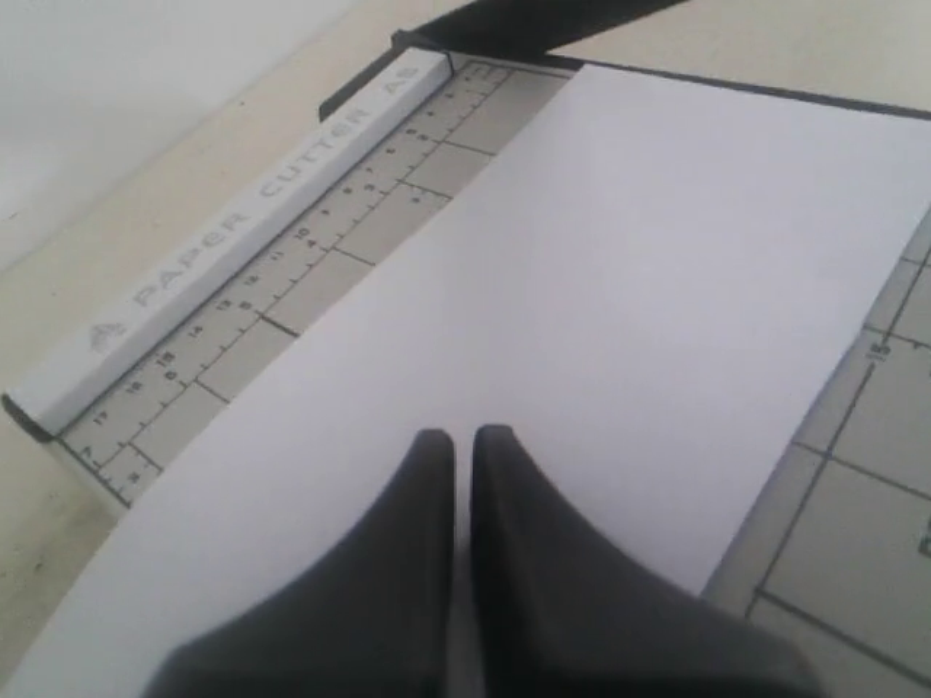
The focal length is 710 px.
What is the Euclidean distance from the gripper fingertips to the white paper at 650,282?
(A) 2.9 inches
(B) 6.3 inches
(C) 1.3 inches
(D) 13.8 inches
(A)

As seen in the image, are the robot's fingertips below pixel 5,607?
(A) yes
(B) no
(B)

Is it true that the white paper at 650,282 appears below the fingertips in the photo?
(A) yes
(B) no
(B)

